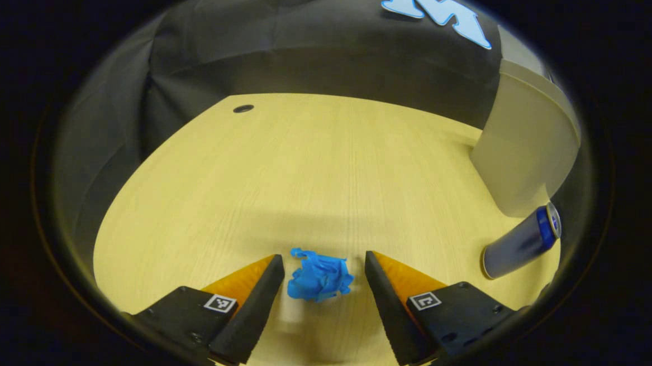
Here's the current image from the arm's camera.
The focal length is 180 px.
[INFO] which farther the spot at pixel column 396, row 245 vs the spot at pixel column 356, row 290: spot at pixel column 396, row 245
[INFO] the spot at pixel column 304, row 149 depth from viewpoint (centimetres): 28.6
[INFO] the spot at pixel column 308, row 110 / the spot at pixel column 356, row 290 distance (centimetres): 41.8
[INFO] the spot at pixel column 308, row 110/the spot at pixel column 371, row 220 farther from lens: spot at pixel column 308, row 110
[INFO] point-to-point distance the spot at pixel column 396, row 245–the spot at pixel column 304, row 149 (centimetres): 21.2
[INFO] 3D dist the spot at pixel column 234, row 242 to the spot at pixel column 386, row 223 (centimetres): 17.5
